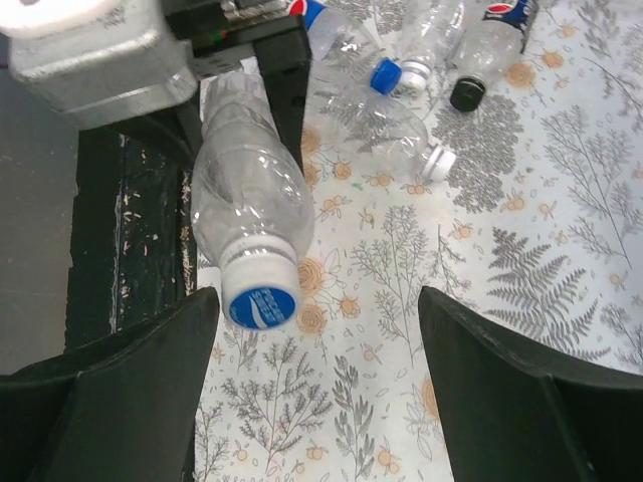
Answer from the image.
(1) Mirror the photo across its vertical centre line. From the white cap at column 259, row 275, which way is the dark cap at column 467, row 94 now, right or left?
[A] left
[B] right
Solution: A
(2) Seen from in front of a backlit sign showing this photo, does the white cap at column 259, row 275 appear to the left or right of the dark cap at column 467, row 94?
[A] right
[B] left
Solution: B
